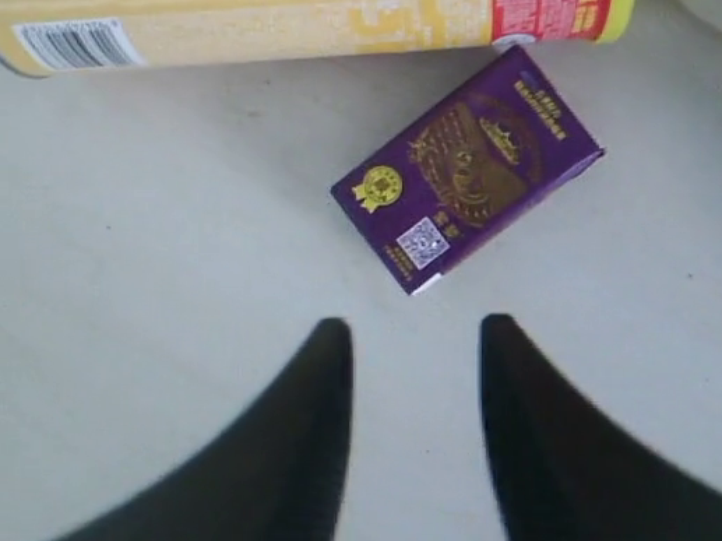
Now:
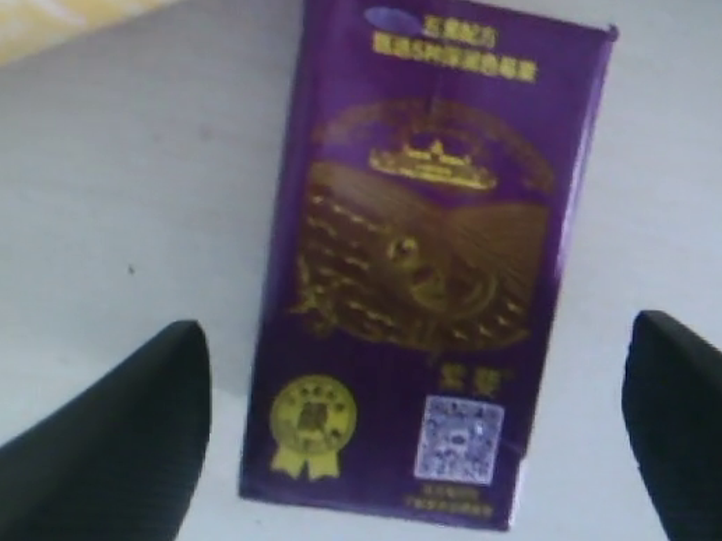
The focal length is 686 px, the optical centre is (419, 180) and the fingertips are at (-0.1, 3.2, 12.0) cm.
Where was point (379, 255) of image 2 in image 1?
[454, 152]
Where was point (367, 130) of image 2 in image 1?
[488, 107]
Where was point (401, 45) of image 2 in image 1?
[524, 91]
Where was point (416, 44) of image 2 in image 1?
[530, 95]
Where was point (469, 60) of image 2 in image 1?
[543, 115]
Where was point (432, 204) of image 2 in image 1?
[488, 151]
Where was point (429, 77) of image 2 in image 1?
[525, 109]
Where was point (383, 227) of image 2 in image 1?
[465, 144]
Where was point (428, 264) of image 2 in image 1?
[468, 171]
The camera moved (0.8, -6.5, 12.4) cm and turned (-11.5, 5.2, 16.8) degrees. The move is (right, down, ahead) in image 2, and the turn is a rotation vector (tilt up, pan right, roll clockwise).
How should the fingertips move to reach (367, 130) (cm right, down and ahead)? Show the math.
In image 1: (488, 107)
Lens distortion: small
With the camera's turn undone = (488, 107) rotated by (11.5, -5.2, -16.8) degrees = (382, -43)
Shift in y = -43 − 130 = -173 px
Pixels from centre = -43 − 180 = -223 px
Depth = (focal length × move down − pixels from centre × move ahead) ÷ shift = (686 × (-6.5) − (-223) × 12.4) ÷ (-173) = (-4459 − (-2765.2)) ÷ (-173) = -1693.8 ÷ (-173) = 9.8 cm
Right of the camera = (x − centre x) × depth ÷ focal length = (367 − 419) × 9.8 ÷ 686 = -0.7 cm
Down from the camera = (y − centre y) × depth ÷ focal length = (130 − 180) × 9.8 ÷ 686 = -0.7 cm
From the fingertips = (right, down, depth) − fingertips = (-0.7, -0.7, 9.8) − (-0.1, 3.2, 12.0) = (-0.6, -3.9, -2.2) cm
Between the fingers? no
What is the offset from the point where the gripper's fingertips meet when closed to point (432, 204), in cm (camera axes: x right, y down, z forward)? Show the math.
In image 1: (488, 151)
Lens distortion: small
With the camera's turn undone = (488, 151) rotated by (11.5, -5.2, -16.8) degrees = (395, 2)
Shift in y = 2 − 204 = -202 px
Pixels from centre = 2 − 180 = -178 px
Depth = (focal length × move down − pixels from centre × move ahead) ÷ shift = (686 × (-6.5) − (-178) × 12.4) ÷ (-202) = (-4459 − (-2207.2)) ÷ (-202) = -2251.8 ÷ (-202) = 11.1 cm
Right of the camera = (x − centre x) × depth ÷ focal length = (432 − 419) × 11.1 ÷ 686 = 0.2 cm
Down from the camera = (y − centre y) × depth ÷ focal length = (204 − 180) × 11.1 ÷ 686 = 0.4 cm
From the fingertips = (right, down, depth) − fingertips = (0.2, 0.4, 11.1) − (-0.1, 3.2, 12.0) = (0.3, -2.8, -0.9) cm
Between the fingers? no
